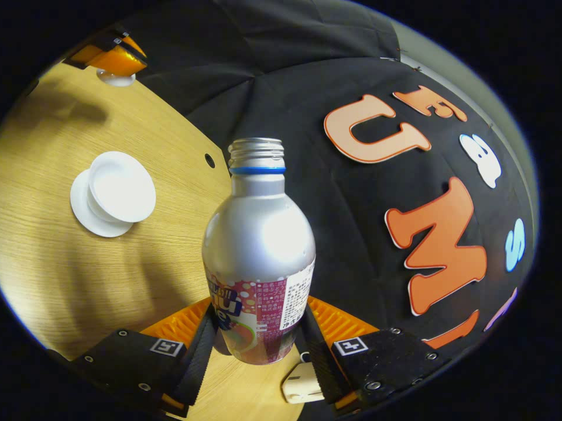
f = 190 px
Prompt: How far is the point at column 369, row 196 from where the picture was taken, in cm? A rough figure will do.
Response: 48 centimetres

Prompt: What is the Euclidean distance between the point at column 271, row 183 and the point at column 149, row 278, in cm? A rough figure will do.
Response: 24 centimetres

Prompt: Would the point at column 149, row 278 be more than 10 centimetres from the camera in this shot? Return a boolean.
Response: True

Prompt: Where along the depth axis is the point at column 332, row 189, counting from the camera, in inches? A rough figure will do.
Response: 20 inches

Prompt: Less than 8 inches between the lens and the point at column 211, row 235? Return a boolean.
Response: True

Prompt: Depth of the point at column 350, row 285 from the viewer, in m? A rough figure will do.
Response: 0.45 metres

